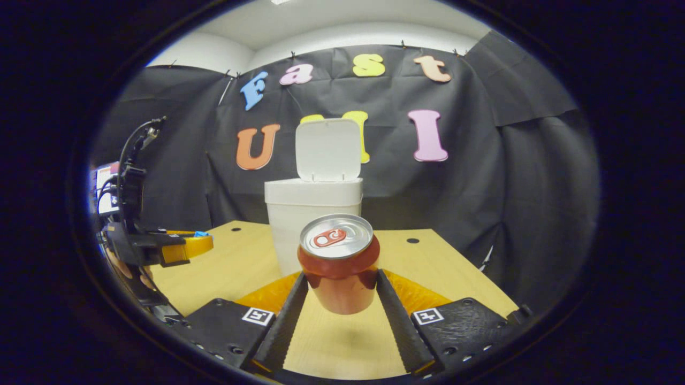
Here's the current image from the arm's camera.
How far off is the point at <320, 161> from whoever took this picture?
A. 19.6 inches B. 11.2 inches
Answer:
A.
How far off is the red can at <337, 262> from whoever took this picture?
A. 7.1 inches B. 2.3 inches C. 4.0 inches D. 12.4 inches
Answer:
C.
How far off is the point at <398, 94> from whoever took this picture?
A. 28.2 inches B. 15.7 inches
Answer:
A.
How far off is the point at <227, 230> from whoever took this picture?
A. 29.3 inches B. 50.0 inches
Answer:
A.
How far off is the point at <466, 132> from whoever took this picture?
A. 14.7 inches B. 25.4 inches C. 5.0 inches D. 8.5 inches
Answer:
B.
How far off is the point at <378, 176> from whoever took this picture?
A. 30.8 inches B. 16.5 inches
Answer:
A.
